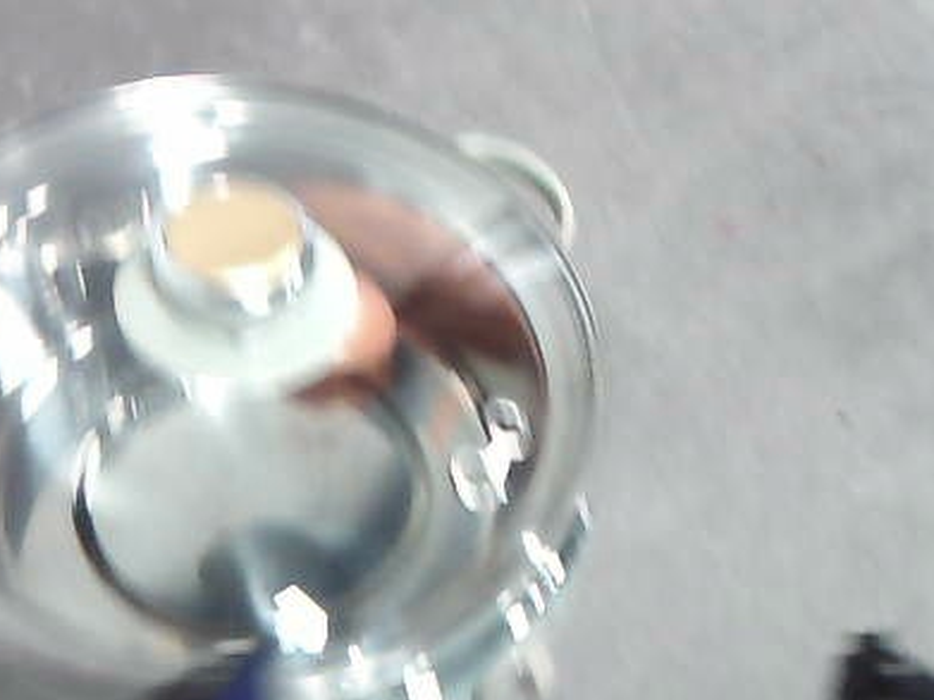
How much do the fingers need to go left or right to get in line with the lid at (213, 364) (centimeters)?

About 10.1 cm left.

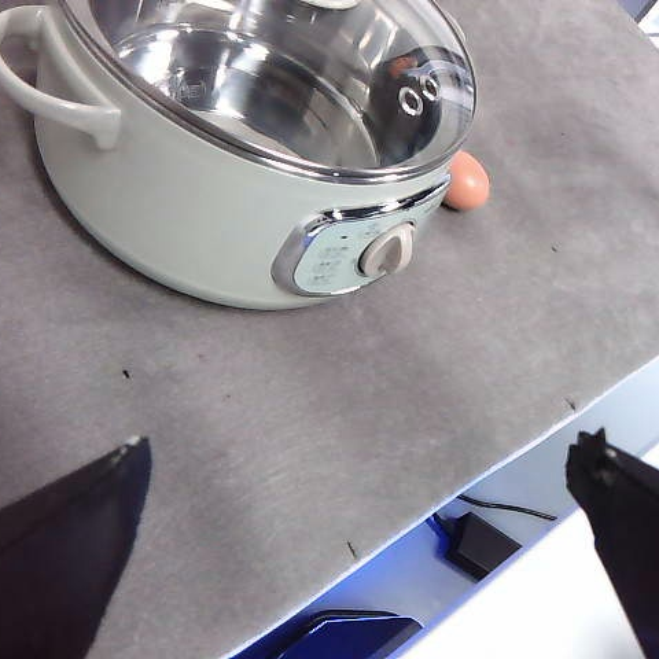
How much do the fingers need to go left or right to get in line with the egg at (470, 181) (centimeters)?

About 9.1 cm right.

